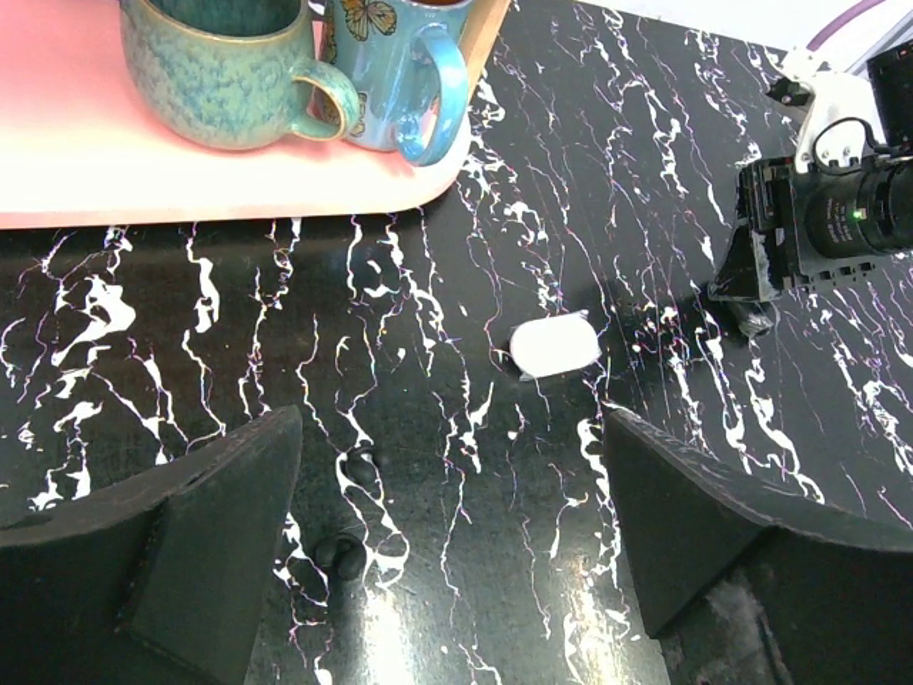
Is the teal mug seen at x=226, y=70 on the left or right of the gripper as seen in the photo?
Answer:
left
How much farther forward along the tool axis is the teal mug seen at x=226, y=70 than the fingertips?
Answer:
approximately 219mm
